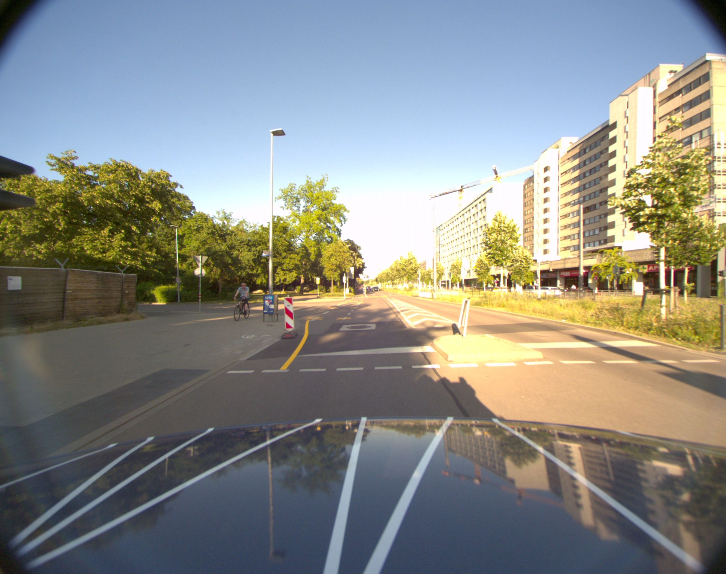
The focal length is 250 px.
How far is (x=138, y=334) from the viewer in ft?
29.4

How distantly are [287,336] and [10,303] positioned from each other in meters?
8.72

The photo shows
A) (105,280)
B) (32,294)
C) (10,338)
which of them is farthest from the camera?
(105,280)

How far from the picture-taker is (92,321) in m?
10.3

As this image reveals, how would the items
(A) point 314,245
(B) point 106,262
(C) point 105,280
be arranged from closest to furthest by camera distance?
(C) point 105,280 → (B) point 106,262 → (A) point 314,245

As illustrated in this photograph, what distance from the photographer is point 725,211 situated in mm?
37613

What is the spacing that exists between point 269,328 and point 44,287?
7.64m

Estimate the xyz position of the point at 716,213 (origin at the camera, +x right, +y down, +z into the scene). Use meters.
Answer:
(52.15, -11.23, 37.72)

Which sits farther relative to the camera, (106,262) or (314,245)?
(314,245)

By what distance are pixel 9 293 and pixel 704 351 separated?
19.0m

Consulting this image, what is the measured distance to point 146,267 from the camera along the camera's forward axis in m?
13.3

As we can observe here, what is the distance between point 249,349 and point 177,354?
174 cm

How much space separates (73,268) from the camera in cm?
1131

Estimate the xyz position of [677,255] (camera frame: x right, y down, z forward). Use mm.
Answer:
(20867, -2283, 16982)

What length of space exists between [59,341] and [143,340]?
2299 mm

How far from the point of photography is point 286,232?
44.1 meters

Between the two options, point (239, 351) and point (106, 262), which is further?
point (106, 262)

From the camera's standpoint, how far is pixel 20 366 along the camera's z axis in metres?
5.43

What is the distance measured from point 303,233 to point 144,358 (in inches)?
1594

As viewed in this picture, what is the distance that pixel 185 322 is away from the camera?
1217cm

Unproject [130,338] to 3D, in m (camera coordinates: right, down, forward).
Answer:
(-7.58, 1.59, 8.27)

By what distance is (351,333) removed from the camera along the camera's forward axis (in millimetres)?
9167

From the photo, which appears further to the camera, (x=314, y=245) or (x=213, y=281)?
(x=314, y=245)
